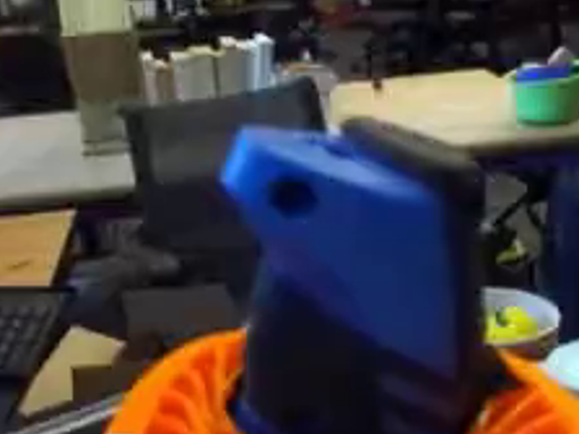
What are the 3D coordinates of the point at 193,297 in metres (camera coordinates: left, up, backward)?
(0.128, -0.110, -1.288)

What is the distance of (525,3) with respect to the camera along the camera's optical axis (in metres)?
3.926

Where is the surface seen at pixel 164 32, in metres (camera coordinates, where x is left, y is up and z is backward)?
(0.548, 0.816, -4.396)

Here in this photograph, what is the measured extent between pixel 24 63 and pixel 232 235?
335.2 centimetres

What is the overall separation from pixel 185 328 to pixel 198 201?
0.275m

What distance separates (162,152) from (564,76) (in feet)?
2.985

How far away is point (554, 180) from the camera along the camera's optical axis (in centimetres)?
200.2

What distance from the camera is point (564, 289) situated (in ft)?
6.756

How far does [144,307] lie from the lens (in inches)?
50.49

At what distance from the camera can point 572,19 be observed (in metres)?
3.968

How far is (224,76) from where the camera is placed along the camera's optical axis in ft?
7.335

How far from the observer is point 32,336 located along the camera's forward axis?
1.029 meters

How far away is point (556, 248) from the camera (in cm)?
203.1

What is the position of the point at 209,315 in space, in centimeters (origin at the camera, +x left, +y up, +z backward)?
(10.5, -13.2, -126.1)

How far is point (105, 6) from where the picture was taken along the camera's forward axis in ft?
8.436
